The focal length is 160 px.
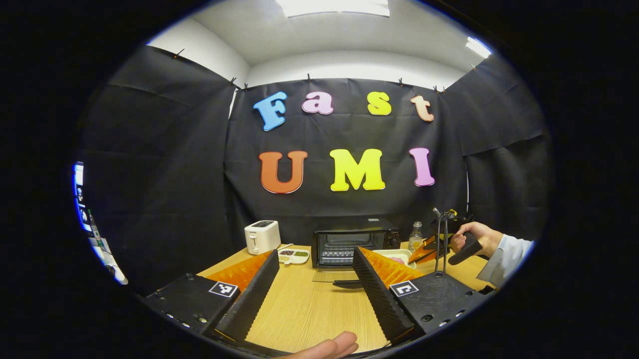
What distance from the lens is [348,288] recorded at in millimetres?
391

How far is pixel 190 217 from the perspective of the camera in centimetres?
64.6

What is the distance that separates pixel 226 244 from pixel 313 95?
129.6 centimetres

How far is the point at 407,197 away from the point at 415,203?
0.250ft

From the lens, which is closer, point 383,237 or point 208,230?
point 383,237

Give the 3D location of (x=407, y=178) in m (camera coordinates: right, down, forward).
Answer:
(0.548, -0.034, 0.867)

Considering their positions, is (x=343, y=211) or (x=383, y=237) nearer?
(x=383, y=237)

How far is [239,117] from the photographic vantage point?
3.093 feet

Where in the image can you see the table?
(310, 313)

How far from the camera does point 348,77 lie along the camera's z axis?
1.01m

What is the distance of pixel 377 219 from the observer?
2.220 ft

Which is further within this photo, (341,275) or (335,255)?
(335,255)

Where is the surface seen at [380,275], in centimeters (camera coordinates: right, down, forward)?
(4.3, 7.3, 8.7)

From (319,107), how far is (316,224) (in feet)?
2.81

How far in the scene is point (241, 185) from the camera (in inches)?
36.89

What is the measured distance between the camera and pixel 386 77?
954 millimetres

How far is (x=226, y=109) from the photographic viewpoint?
870 millimetres

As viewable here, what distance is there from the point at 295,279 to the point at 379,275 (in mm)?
508
